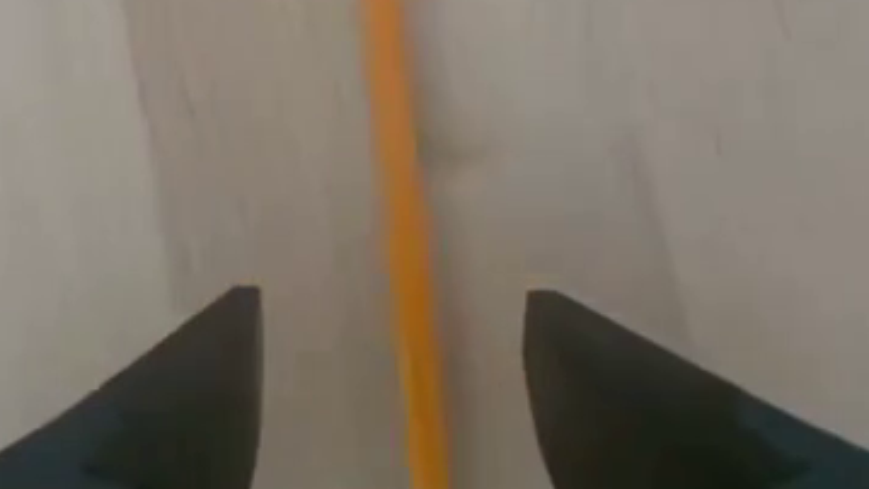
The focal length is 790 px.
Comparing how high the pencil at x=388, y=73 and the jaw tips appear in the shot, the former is higher.
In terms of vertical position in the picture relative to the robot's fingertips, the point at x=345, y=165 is further up.
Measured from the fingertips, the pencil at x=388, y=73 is 64 mm away.
